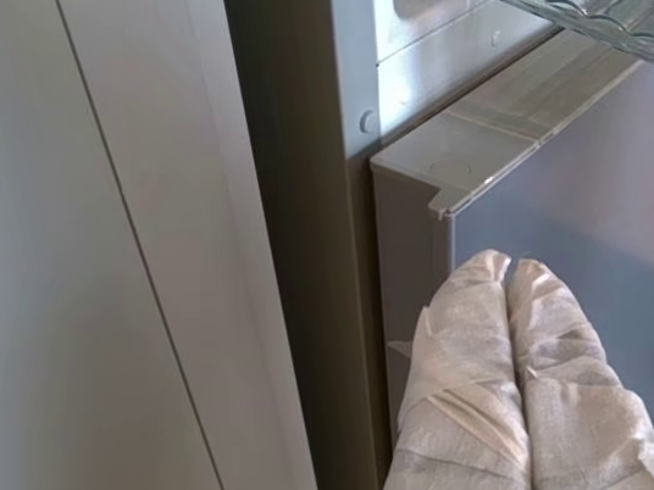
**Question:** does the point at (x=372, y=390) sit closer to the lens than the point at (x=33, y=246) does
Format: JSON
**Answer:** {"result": false}

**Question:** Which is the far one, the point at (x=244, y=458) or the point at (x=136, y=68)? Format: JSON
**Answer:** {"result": "point at (x=244, y=458)"}

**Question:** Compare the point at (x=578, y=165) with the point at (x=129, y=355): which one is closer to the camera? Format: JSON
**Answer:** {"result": "point at (x=129, y=355)"}

